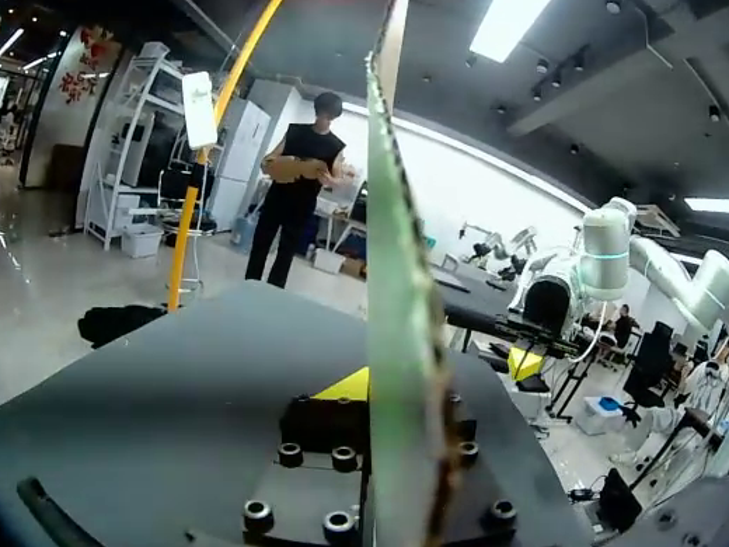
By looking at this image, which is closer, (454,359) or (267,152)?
(454,359)

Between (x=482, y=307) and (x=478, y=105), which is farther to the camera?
(x=478, y=105)

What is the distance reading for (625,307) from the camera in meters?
4.000

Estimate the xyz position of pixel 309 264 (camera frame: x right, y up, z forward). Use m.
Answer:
(-0.783, 0.127, 4.142)

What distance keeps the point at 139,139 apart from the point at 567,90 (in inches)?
164.60

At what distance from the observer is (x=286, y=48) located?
344.0cm

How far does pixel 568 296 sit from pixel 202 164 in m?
0.971

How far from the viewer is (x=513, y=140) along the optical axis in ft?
13.410

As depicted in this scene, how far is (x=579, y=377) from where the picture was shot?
68.17 inches

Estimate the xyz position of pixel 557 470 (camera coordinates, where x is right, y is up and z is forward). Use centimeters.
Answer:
(117.2, -125.3, 124.4)

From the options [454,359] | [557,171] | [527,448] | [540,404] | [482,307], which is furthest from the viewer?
[557,171]

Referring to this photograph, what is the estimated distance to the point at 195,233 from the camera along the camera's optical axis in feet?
4.502

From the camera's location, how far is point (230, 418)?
0.947ft

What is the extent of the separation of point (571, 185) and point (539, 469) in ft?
17.797

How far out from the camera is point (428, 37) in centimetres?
254.9

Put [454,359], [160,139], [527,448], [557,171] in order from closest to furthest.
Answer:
[527,448]
[454,359]
[160,139]
[557,171]

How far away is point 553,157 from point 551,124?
89.6cm

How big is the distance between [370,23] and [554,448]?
4.444 m

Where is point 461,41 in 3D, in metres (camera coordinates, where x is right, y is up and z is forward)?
(1.055, 2.587, 2.422)

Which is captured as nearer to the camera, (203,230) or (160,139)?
(203,230)

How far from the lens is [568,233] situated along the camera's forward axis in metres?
4.574

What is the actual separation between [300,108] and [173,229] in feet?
13.738

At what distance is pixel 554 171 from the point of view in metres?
4.126
